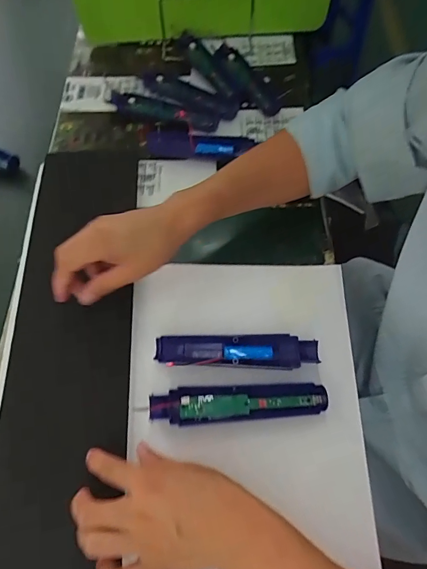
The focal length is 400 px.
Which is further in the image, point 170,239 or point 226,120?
point 226,120

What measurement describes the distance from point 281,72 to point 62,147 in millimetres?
365

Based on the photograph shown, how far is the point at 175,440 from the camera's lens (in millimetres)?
396

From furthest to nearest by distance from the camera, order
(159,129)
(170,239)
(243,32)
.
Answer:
(243,32) → (159,129) → (170,239)

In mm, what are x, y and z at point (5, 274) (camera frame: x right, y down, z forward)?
(-277, -13, 523)

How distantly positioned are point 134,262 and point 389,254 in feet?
3.352

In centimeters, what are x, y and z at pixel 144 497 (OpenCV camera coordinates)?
(-5.3, 16.4, 30.8)

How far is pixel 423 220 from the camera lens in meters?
0.363

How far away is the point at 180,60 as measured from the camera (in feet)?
2.157

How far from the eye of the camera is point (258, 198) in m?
0.434

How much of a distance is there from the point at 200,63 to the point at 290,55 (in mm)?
151

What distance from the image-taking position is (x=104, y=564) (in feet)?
1.007

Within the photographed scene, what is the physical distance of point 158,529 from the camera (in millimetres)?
304

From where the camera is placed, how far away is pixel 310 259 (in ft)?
1.614

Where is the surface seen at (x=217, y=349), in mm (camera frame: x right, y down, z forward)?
(4, 69, 430)

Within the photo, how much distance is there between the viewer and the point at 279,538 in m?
0.291

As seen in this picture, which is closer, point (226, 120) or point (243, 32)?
point (226, 120)

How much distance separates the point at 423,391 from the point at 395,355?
0.184 feet

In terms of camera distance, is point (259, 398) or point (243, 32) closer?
point (259, 398)

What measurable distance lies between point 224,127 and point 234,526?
503mm

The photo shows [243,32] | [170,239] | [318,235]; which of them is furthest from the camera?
[243,32]

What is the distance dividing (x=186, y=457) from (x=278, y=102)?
509 mm

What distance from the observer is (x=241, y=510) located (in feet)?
0.983
